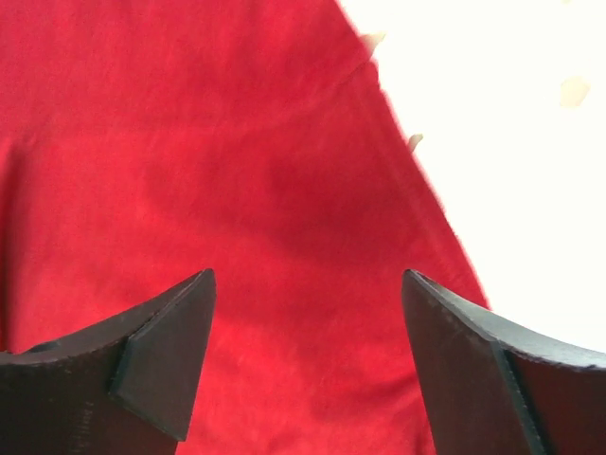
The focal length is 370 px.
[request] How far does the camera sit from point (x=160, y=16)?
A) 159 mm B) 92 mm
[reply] A) 159 mm
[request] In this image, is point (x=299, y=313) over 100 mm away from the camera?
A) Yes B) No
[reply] A) Yes
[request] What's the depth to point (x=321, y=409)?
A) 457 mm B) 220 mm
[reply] B) 220 mm
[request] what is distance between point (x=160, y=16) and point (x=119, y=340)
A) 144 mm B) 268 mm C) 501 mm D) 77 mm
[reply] A) 144 mm
